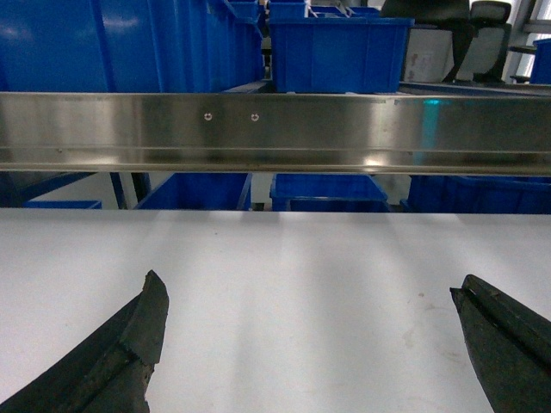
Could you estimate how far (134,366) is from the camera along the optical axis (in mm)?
79

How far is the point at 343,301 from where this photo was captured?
37.7 centimetres

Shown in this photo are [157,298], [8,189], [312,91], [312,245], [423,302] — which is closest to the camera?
[157,298]

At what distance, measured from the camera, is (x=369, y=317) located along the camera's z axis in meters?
0.358

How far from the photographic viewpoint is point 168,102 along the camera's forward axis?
406 millimetres

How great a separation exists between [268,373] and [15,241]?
39.6cm

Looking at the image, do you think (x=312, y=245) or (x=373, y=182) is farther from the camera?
(x=373, y=182)

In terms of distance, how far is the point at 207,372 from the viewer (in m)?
0.299

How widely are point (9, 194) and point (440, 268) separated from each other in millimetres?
808

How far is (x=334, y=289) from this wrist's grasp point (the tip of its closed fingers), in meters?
0.303

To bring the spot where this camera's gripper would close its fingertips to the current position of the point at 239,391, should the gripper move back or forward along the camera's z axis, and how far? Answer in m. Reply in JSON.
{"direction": "forward", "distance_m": 0.184}

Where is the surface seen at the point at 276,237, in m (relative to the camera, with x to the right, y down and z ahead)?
(-0.012, 0.031, 0.475)

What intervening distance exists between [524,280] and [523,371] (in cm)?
41.0

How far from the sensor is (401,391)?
289 millimetres

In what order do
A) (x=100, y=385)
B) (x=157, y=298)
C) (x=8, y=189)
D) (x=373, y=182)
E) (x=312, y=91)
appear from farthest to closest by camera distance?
1. (x=373, y=182)
2. (x=312, y=91)
3. (x=8, y=189)
4. (x=157, y=298)
5. (x=100, y=385)

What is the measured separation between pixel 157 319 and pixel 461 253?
45.3 cm

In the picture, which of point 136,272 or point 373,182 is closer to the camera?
point 136,272

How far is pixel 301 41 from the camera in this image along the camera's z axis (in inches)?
32.79

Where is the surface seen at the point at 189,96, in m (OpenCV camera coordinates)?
(-0.111, -0.138, 0.403)

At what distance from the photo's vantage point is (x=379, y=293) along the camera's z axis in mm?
389

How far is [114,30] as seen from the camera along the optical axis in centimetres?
39.1

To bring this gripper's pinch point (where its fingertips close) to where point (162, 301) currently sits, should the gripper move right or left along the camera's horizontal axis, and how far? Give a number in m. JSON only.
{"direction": "left", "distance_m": 0.042}

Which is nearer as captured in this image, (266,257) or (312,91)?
(266,257)

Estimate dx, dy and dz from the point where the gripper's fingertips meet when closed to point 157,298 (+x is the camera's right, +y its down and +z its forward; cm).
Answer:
(-4.2, -0.1, -1.0)

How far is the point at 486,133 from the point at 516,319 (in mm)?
434

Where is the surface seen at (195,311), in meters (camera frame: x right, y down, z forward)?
(-0.093, 0.100, 0.360)

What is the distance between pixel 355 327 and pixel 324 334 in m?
0.034
